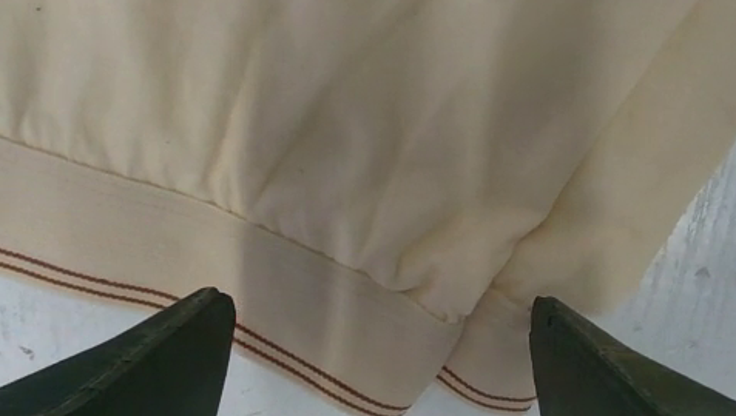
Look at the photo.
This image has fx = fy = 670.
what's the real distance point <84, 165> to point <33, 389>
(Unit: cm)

9.9 centimetres

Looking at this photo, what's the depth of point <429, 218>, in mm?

162 millimetres

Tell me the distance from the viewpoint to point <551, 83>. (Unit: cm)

14.7 centimetres

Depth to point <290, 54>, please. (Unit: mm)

157 millimetres

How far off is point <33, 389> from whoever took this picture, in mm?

90 millimetres

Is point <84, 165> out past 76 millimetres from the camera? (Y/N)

Y

